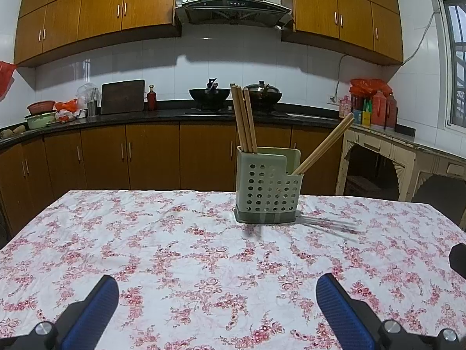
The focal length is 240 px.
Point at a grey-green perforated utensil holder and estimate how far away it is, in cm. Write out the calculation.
Pixel: (268, 193)
Opposite edges: (236, 184), (300, 187)
Size in the image = sqrt((300 - 236)**2 + (187 - 184)**2) = 64 px
Real size ~ 12.9 cm
Distance = focal length * real size / size in the image = 240 * 12.9 / 64 = 48.4 cm
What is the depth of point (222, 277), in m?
0.34
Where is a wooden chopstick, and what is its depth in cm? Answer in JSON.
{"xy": [348, 121], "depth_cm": 37.6}
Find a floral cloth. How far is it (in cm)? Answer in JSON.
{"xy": [218, 336], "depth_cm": 24.5}
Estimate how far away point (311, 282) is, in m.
0.33
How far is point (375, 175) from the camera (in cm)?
160.9
